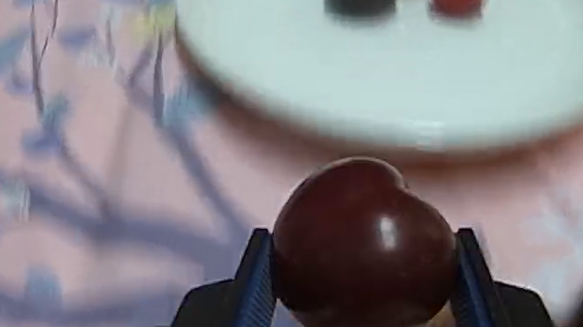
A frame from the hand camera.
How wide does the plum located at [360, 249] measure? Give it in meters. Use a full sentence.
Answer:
From the image, the width of the plum located at [360, 249] is estimated at 0.040 m.
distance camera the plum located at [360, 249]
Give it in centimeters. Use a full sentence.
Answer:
From the lens, the plum located at [360, 249] is about 10.2 cm away.
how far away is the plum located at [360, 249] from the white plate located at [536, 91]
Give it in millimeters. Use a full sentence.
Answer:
The plum located at [360, 249] lies at a distance from the white plate located at [536, 91] of about 191 mm.
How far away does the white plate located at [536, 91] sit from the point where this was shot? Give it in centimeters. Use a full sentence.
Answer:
The range from the camera to the white plate located at [536, 91] is 26.8 cm.
